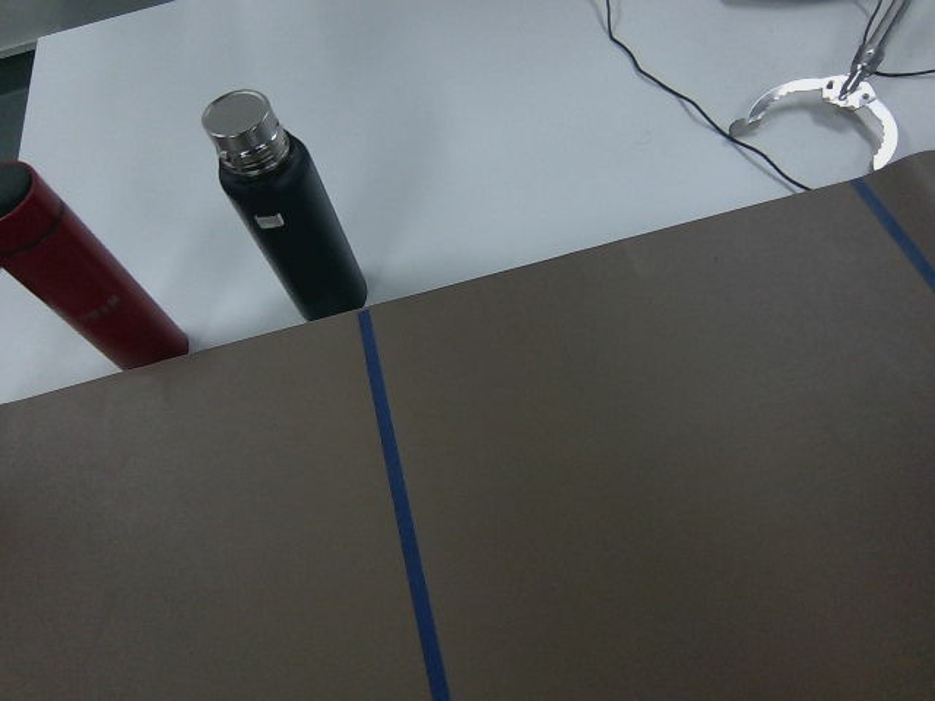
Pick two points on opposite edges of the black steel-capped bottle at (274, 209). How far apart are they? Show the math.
True size ≈ 6.0 cm
Edges: (245, 224), (323, 185)
Apparent size = √((323 - 245)² + (224 - 185)²) = 87 px
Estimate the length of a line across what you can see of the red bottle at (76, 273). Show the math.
True size ≈ 5.2 cm
Edges: (45, 303), (104, 248)
Apparent size = √((104 - 45)² + (303 - 248)²) = 81 px
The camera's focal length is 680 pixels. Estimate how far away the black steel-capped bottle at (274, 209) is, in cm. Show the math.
Depth = focal length · true size / apparent size = 680 · 6.0 / 87 = 46.9 cm
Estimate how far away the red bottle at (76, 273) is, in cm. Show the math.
Depth = focal length · true size / apparent size = 680 · 5.2 / 81 = 43.7 cm
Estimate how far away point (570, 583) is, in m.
0.382
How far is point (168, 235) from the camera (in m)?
0.625
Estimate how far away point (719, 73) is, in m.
0.630
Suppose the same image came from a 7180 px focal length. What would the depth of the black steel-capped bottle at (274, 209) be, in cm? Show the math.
Depth = focal length · true size / apparent size = 7180 · 6.0 / 87 = 495.2 cm
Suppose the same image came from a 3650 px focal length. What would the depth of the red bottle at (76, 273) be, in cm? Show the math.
Depth = focal length · true size / apparent size = 3650 · 5.2 / 81 = 234.3 cm
